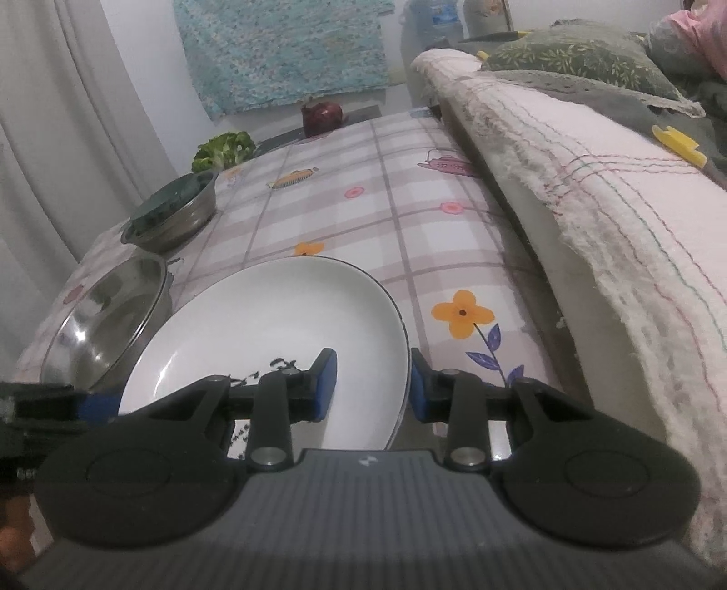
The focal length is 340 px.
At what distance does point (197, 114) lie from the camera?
181.1 cm

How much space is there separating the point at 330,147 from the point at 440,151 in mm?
186

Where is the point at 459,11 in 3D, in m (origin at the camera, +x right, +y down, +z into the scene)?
(0.496, -1.512, 1.413)

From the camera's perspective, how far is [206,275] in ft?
1.008

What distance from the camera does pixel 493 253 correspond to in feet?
0.765

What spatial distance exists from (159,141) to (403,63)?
149.5cm

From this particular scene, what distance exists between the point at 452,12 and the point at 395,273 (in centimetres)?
185.9

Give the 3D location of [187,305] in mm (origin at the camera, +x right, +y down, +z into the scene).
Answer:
(-121, 17, 199)

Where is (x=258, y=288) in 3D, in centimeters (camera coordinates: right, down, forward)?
(-7.1, 0.6, 20.6)

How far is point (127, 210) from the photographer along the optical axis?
1505 millimetres

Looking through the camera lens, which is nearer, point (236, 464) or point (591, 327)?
point (236, 464)

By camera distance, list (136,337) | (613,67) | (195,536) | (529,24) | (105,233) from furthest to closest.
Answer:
(529,24) > (105,233) > (613,67) > (136,337) > (195,536)

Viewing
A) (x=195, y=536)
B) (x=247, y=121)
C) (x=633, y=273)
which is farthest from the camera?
(x=247, y=121)

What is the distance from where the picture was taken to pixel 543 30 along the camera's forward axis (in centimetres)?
41.5

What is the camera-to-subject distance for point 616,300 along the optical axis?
11.7cm

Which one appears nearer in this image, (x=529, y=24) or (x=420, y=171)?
(x=420, y=171)

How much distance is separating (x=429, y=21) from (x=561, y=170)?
5.895 feet

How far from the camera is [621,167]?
0.524 ft

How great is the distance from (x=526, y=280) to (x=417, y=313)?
8.2 cm

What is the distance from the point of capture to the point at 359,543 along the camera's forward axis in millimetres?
36

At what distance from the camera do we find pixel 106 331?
280mm

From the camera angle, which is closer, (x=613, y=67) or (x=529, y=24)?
(x=613, y=67)

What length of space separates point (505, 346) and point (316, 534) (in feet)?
0.508
